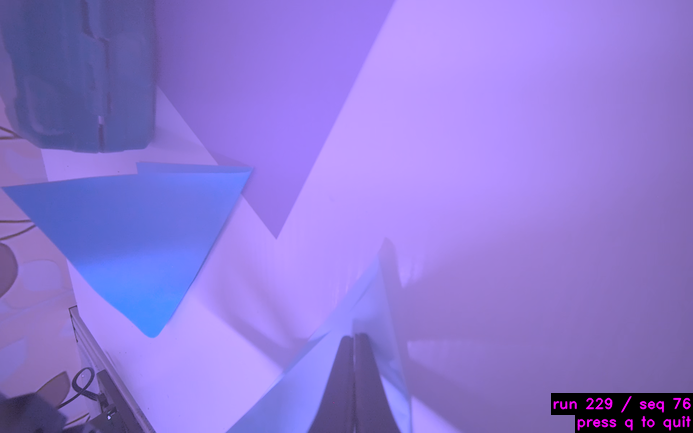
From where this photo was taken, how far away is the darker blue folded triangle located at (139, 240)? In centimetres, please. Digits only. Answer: 14.4
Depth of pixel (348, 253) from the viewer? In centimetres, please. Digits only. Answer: 8.8
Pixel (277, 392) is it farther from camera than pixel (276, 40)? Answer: Yes.
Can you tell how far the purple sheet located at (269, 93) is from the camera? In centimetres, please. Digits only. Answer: 9.4
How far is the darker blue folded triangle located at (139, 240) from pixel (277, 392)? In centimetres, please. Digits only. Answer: 11.5
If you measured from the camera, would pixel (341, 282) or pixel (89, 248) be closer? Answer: pixel (341, 282)
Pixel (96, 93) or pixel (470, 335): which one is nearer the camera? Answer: pixel (470, 335)
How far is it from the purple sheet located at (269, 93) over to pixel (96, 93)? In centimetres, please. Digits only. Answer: 10.8
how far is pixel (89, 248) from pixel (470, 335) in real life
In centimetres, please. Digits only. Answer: 20.2
